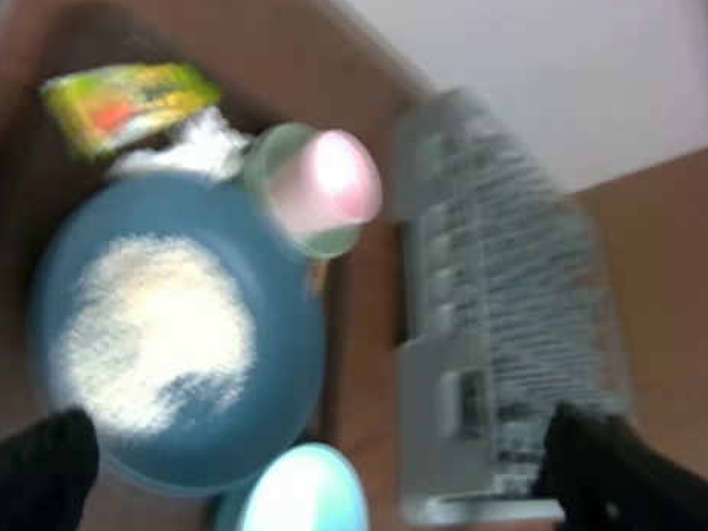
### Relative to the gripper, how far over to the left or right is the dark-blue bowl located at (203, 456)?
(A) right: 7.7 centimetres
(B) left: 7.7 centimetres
B

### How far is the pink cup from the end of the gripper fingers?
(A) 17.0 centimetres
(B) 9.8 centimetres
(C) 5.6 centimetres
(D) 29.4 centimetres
D

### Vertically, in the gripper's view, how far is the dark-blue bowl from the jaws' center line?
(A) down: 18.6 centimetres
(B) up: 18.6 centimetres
A

